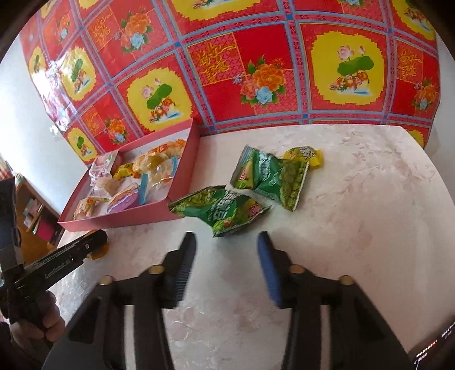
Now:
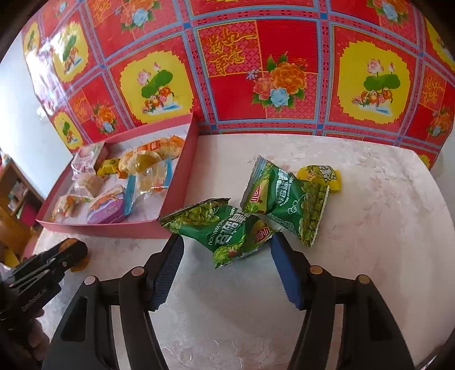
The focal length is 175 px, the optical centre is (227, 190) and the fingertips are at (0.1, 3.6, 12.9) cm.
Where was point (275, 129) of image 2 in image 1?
[265, 124]
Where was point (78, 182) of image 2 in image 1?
[97, 185]
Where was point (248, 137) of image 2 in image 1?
[242, 133]
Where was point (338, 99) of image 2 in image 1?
[316, 88]
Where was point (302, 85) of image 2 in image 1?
[282, 82]
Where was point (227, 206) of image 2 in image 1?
[223, 190]
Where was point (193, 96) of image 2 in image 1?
[191, 103]
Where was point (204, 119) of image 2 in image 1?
[203, 122]
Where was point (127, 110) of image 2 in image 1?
[136, 121]
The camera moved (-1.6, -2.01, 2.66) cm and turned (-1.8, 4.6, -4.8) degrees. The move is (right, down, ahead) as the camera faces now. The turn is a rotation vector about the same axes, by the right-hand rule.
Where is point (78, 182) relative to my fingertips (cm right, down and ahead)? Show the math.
Same point in image 1: (97, 185)
Lens distortion: too large to triangulate
Estimated depth ~ 16.3 cm
Right of the camera ~ -19.0 cm
Down from the camera ~ -1.0 cm
Offset = (right, down, depth) - fingertips = (-19.0, -1.0, 16.3) - (0.1, 3.6, 12.9) = (-19.1, -4.6, 3.4) cm
Between the fingers? no
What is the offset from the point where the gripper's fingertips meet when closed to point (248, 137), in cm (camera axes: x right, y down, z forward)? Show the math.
Same point in image 1: (242, 133)
Lens distortion: small
Without the rotation = (242, 133) rotated by (1.8, -4.6, 4.8) degrees = (233, 128)
Disparity in x = 233 - 248 = -15 px
Pixels from centre = 233 - 227 = 6 px
Depth = (focal length * move right - pixels from centre * move ahead) / disparity = (175 * (-1.6) - 6 * 2.66) / (-15) = (-280 - 15.96) / (-15) = -295.96 / (-15) = 19.7 cm
Right of the camera ~ 2.4 cm
Down from the camera ~ -6.2 cm
Offset = (right, down, depth) - fingertips = (2.4, -6.2, 19.7) - (0.1, 3.6, 12.9) = (2.3, -9.8, 6.8) cm
Between the fingers? no
